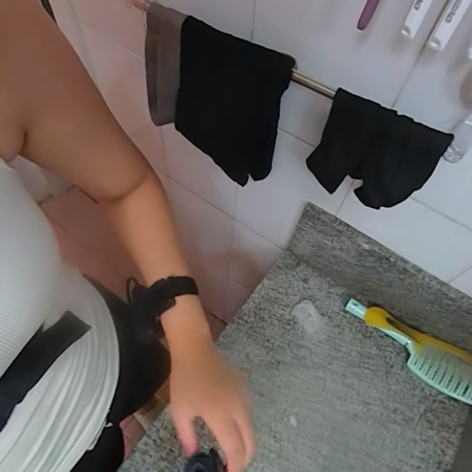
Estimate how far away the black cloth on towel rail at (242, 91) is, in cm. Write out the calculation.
Endpoints: (263, 46), (233, 180)
Real span ≈ 19.9 cm
Apparent span = √((263 - 233)² + (180 - 46)²) = 137 px
Focal length ≈ 350 px
Distance from the camera = focal length · real span / apparent span = 350 · 19.9 / 137 = 50.8 cm
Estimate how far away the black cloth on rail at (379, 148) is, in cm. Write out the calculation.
Endpoints: (322, 132), (430, 176)
Real span ≈ 14.0 cm
Apparent span = √((430 - 322)² + (176 - 132)²) = 117 px
Distance from the camera = focal length · real span / apparent span = 350 · 14.0 / 117 = 41.9 cm
